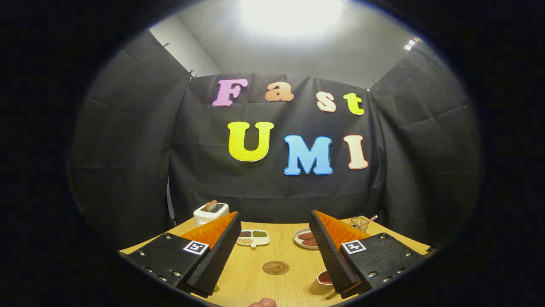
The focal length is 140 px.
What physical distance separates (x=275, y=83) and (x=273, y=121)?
413 mm

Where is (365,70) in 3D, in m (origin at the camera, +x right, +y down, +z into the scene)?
(1.592, -1.805, 1.600)

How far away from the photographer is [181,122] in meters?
0.861

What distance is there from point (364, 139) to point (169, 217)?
5.465 feet

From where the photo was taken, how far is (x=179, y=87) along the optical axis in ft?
2.677

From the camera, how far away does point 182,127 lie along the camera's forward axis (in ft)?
2.826

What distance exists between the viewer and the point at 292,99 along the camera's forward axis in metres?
0.984

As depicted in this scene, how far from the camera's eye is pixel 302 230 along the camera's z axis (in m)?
0.602

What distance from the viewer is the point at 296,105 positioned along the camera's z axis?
0.975 m

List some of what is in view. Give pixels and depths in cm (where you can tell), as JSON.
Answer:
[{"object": "white toaster", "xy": [210, 216], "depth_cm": 47.0}, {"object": "wire basket", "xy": [359, 222]}, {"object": "cup", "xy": [321, 282]}, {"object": "wooden table", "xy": [289, 249], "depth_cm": 46.5}, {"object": "round brown coaster", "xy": [275, 267]}]

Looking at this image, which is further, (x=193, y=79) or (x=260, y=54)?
(x=260, y=54)

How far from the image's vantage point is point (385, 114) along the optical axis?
34.24 inches

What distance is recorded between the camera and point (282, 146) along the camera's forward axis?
0.918 m

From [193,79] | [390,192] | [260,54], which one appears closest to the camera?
[390,192]

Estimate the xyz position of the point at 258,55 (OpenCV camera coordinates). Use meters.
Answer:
(-0.318, -2.018, 1.711)

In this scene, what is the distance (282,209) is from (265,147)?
478 millimetres

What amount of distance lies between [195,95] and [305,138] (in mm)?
992
